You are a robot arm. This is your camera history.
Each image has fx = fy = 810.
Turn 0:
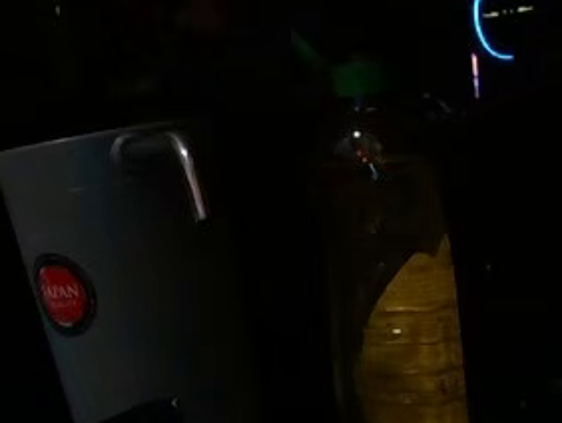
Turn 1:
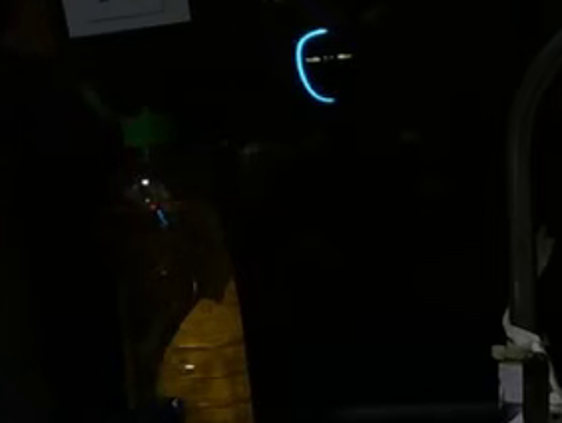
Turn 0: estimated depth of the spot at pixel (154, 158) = 42.7cm
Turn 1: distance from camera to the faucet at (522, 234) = 43.4cm
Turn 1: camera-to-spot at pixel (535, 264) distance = 43.9cm
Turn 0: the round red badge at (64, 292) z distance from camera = 44.4cm
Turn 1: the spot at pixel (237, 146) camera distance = 52.8cm
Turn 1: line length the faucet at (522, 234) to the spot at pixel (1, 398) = 30.6cm
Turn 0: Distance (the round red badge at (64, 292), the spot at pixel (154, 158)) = 8.9cm
